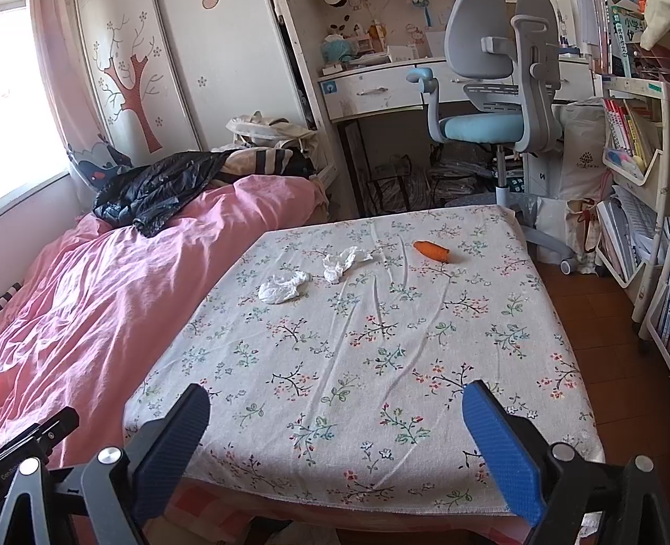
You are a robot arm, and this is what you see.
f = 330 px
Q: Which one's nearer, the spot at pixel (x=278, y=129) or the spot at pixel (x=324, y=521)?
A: spot at pixel (x=324, y=521)
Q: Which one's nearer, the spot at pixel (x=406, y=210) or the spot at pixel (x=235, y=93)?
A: spot at pixel (x=235, y=93)
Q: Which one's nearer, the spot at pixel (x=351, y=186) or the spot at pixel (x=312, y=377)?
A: spot at pixel (x=312, y=377)
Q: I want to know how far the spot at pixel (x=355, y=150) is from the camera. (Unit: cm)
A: 163
